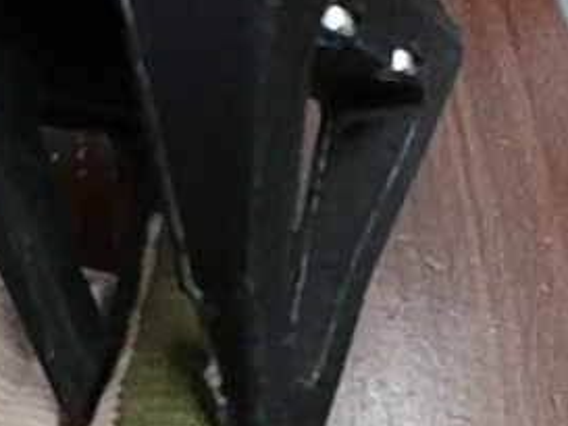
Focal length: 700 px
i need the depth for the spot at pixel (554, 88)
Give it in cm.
22.7 cm
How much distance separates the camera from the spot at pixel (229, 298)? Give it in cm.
8.1 cm
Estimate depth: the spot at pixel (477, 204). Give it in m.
0.183 m
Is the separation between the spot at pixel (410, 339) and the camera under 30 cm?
yes
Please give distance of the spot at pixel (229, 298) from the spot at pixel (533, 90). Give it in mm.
176 mm
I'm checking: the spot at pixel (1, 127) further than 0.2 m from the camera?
no
